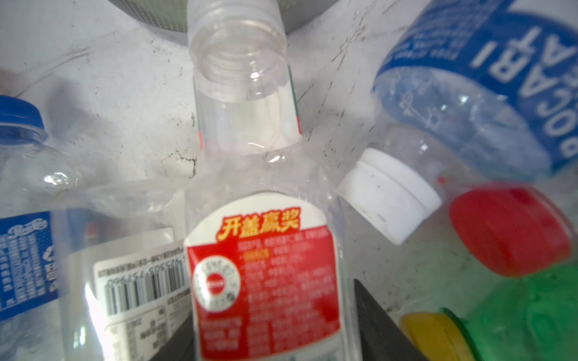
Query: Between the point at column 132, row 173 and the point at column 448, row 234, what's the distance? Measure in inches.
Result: about 7.6 inches
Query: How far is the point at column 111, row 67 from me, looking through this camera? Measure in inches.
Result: about 5.5 inches
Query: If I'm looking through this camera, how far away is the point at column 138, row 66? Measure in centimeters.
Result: about 13.7 centimeters
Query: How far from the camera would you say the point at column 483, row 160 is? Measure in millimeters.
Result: about 55 millimeters
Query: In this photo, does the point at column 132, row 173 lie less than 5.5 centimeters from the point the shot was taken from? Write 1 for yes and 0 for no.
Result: 0
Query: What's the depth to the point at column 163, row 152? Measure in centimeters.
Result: about 13.3 centimeters
